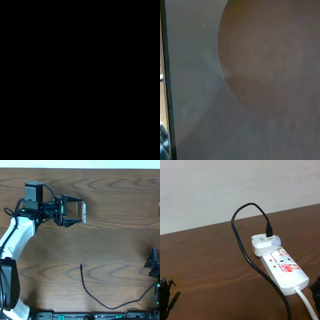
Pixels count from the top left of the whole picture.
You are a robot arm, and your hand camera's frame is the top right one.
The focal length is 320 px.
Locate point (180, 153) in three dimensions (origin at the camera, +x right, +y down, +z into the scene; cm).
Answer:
(-1.6, 2.1, 9.8)

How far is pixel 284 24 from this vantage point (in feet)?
0.273

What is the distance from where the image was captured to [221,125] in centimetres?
9.3

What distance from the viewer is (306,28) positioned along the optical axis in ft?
0.269

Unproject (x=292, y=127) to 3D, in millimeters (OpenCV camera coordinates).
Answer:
(15, 13, 89)

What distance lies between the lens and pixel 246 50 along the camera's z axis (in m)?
0.087

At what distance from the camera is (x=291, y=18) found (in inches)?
3.24

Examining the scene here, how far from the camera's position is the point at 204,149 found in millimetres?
96

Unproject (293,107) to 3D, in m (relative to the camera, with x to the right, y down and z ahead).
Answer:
(0.015, 0.008, 0.087)

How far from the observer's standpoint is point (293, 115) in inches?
3.46

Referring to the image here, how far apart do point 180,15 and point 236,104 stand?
0.028m

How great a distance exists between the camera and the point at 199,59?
3.56 inches

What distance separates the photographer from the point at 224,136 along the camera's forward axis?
94mm
